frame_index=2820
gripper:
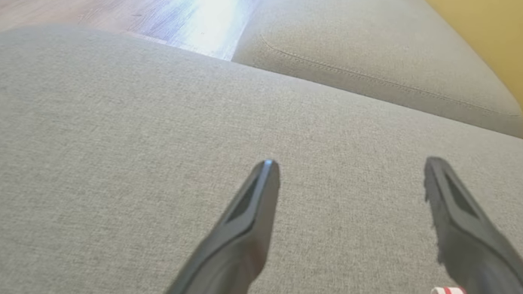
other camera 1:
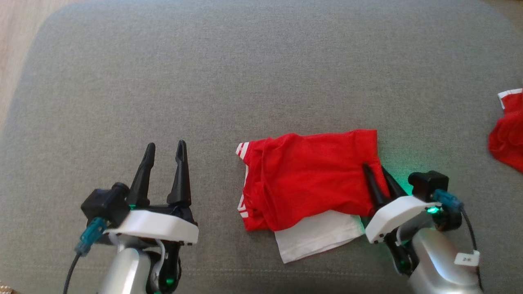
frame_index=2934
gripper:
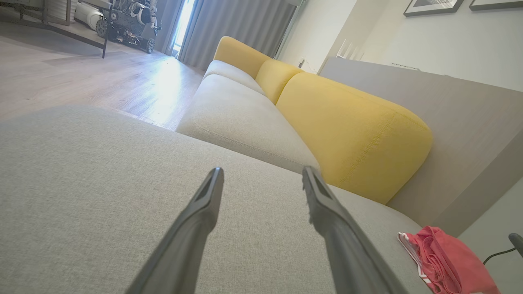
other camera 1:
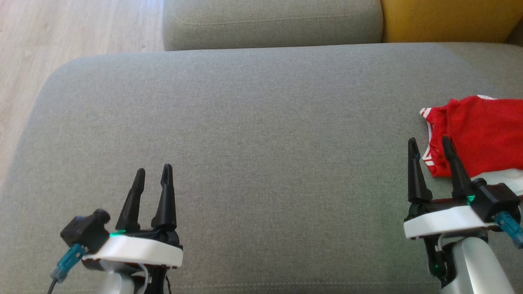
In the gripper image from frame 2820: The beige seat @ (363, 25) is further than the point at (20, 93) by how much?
Close to 0.374m.
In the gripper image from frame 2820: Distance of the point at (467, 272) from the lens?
Roughly 0.070m.
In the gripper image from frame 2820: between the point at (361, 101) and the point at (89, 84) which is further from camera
I think the point at (361, 101).
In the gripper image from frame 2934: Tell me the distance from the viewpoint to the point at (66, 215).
Approximately 0.193m.
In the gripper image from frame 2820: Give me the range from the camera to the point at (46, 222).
0.224m from the camera.
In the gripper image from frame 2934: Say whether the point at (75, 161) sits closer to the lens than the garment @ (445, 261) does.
Yep.
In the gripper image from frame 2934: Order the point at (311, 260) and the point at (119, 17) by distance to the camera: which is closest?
The point at (311, 260), I think.
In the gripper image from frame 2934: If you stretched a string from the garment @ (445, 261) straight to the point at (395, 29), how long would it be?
approx 1.794m
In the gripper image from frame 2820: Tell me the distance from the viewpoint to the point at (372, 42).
Looks like 0.639m.
